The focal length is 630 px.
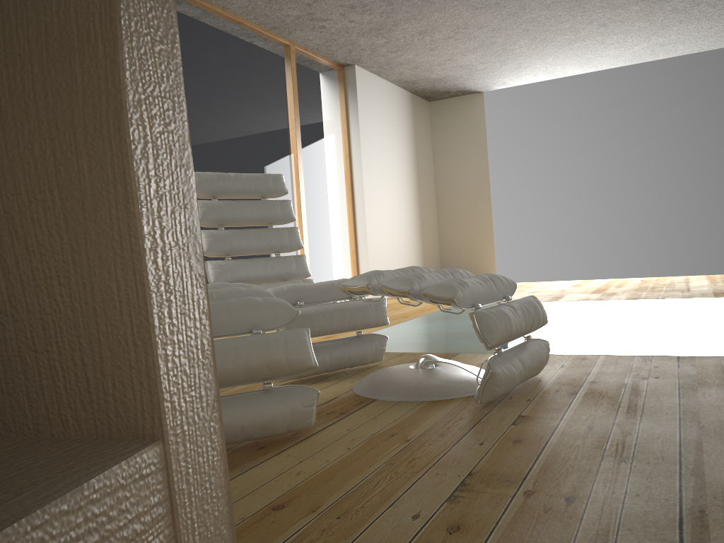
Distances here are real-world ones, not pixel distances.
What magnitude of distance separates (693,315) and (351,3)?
10.8ft

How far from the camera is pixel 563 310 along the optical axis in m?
4.43

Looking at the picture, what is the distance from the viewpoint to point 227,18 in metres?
4.88

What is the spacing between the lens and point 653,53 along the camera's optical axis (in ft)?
22.3

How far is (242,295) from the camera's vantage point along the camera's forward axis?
1962 millimetres

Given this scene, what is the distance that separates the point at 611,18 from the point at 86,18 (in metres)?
6.20

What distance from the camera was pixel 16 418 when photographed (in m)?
0.26

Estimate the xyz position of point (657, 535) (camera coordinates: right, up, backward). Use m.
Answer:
(0.49, -0.47, -1.05)

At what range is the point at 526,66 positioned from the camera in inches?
274

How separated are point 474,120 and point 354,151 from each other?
2.28 m

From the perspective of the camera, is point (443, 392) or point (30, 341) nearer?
point (30, 341)

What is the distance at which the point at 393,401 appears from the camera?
2101 mm

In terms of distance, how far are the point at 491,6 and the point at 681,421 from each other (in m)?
4.27

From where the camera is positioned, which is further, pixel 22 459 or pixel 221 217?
pixel 221 217

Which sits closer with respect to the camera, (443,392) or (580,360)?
(443,392)

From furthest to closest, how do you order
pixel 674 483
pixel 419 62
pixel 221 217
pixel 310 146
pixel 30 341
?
1. pixel 419 62
2. pixel 310 146
3. pixel 221 217
4. pixel 674 483
5. pixel 30 341

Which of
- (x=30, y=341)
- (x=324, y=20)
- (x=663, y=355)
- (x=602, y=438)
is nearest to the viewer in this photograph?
(x=30, y=341)

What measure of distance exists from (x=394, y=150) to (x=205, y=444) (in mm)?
7061

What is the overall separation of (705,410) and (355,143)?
16.7 feet

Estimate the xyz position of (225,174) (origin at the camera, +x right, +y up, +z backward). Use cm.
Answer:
(-69, 39, -318)

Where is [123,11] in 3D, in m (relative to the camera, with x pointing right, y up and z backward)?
(-0.09, 0.09, -0.23)

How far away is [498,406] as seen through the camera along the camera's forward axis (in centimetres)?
195

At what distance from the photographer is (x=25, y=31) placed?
24 cm
